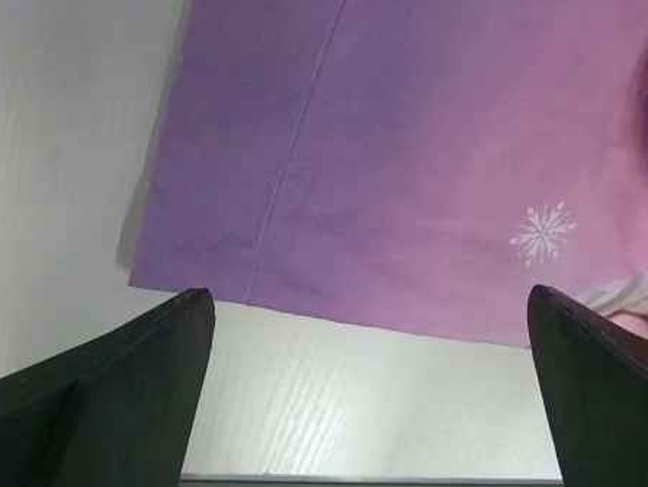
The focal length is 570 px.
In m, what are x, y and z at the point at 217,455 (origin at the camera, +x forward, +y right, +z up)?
(0.301, -0.055, -0.110)

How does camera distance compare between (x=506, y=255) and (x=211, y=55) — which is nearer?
(x=211, y=55)

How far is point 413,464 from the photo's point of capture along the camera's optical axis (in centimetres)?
33.8

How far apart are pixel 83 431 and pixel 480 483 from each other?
1.091 ft

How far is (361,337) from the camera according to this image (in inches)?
11.11

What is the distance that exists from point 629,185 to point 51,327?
0.900 ft

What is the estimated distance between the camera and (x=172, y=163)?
0.22 metres

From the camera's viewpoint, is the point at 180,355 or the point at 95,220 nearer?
the point at 180,355

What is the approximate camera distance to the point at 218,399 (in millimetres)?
282

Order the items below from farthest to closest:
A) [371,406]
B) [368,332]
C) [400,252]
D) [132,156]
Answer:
[371,406], [368,332], [400,252], [132,156]

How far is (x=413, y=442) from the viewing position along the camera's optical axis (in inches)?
12.94

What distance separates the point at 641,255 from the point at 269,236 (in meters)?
0.20

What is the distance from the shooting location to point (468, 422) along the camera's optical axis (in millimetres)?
330

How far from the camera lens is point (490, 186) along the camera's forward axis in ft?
0.83

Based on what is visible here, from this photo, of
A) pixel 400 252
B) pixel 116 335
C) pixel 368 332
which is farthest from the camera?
pixel 368 332

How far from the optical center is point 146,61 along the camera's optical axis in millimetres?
202

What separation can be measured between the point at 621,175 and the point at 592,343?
0.20 metres

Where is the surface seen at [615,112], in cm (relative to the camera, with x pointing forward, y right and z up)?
(24.7, 13.3, 6.0)

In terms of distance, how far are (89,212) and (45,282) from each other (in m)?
0.04

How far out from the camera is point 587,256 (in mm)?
286

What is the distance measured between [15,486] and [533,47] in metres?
0.23

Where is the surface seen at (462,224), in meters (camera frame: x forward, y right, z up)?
(0.261, 0.065, 0.009)

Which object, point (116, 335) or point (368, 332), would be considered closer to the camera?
point (116, 335)
